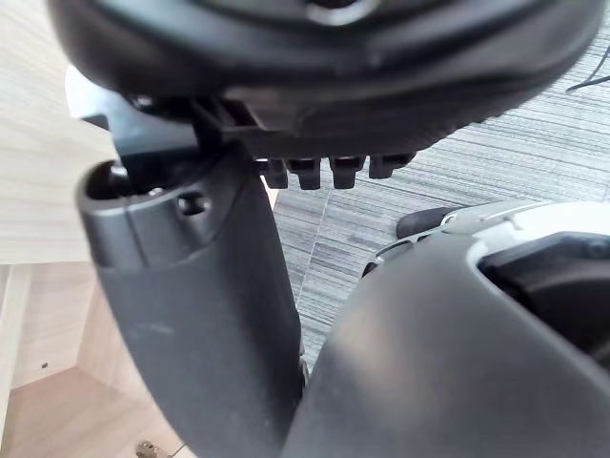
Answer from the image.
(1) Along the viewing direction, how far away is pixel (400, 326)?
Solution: 7 centimeters
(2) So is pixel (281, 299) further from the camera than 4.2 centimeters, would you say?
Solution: Yes
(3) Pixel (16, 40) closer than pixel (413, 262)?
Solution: No
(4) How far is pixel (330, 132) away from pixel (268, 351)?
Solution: 5 centimeters
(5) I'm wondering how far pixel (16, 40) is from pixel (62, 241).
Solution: 16 centimeters
